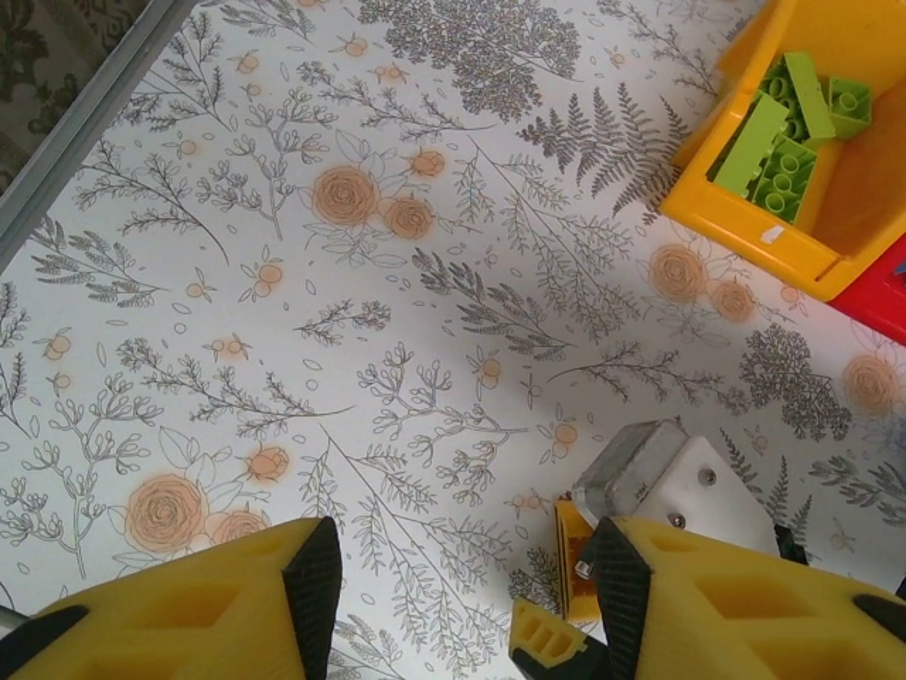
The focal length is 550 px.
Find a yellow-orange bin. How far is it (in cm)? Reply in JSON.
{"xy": [851, 220], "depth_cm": 33.7}
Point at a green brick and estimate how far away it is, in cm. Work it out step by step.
Pixel: (766, 121)
Opposite edges: (729, 190), (775, 103)
Span in the image = √((775 − 729)² + (190 − 103)²) = 98 px
True span ≈ 5.9 cm
Depth = focal length × true span / span in the image = 550 × 5.9 / 98 = 33.1 cm
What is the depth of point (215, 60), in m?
0.34
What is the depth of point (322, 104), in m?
0.35
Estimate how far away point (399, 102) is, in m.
0.35
